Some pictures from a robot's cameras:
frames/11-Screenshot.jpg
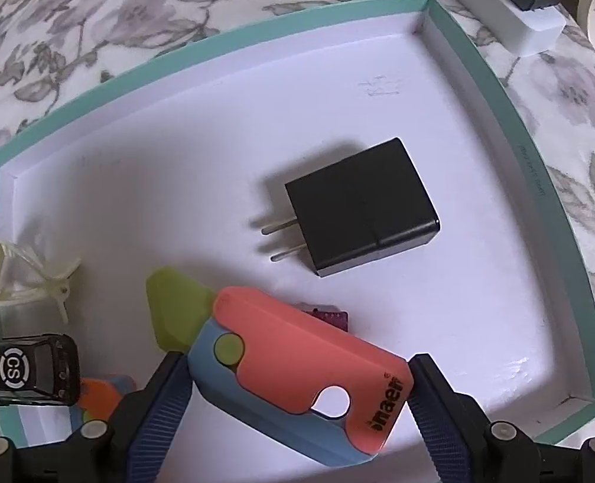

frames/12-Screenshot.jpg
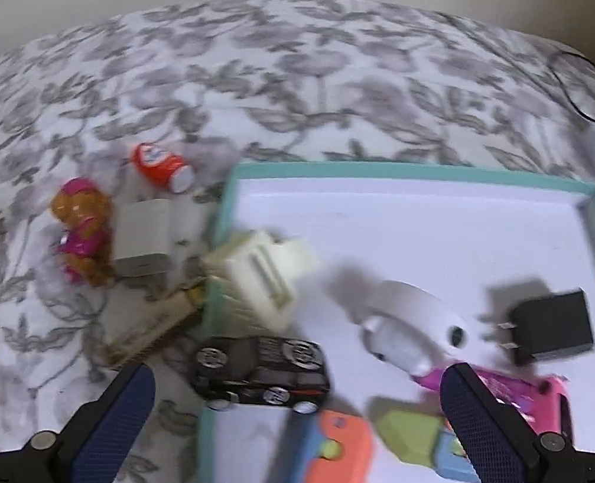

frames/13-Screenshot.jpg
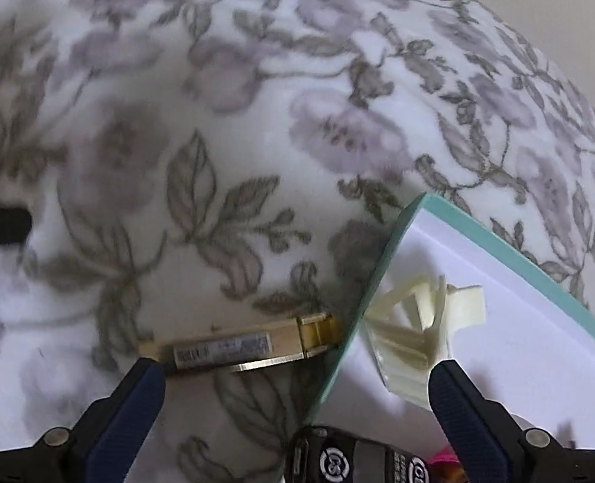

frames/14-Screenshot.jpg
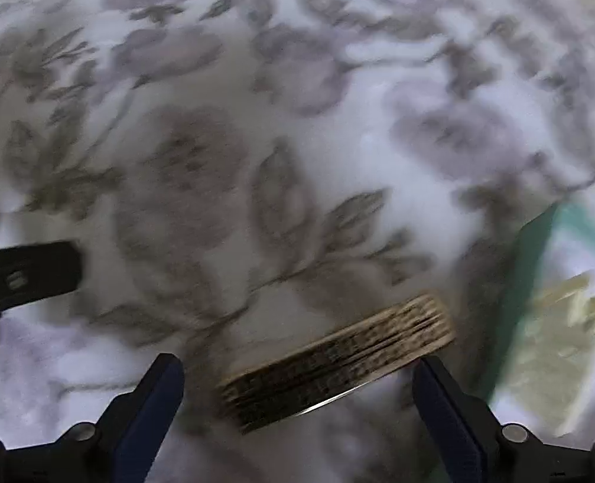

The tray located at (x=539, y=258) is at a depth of 11.0 cm.
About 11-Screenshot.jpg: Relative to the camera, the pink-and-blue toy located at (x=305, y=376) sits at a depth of 10.5 cm.
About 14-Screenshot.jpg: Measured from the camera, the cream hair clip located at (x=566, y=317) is 9.5 cm away.
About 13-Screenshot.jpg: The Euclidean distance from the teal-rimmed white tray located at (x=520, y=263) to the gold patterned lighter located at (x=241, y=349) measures 14.9 cm.
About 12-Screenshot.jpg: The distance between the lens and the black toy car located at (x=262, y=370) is 15.6 cm.
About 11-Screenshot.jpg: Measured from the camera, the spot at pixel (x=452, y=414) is 7.8 cm away.
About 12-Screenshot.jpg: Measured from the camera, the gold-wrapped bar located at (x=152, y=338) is 19.3 cm away.
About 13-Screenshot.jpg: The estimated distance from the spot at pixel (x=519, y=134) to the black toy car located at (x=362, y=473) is 26.2 cm.
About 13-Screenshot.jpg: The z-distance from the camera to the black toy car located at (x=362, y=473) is 10.3 cm.
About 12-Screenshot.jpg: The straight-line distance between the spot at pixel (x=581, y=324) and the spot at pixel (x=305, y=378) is 17.3 cm.
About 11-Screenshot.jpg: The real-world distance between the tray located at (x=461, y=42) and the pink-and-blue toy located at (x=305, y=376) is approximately 18.0 cm.
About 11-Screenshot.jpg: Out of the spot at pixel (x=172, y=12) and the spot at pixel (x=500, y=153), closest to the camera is the spot at pixel (x=500, y=153).
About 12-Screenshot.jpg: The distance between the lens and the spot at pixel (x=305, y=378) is 16.3 cm.
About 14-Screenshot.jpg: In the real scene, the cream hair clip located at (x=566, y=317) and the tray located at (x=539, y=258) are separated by 2.4 cm, point to point.
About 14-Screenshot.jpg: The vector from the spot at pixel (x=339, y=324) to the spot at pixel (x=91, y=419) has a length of 10.7 cm.
